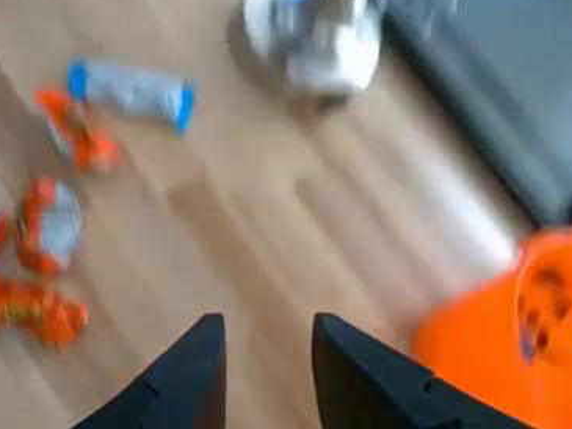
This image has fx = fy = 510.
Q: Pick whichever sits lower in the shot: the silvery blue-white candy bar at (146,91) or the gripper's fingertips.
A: The gripper's fingertips.
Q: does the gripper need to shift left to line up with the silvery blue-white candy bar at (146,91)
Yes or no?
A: Yes.
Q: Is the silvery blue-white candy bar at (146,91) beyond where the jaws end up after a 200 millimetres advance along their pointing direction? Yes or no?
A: Yes.
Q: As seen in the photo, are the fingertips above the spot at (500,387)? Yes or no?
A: Yes.
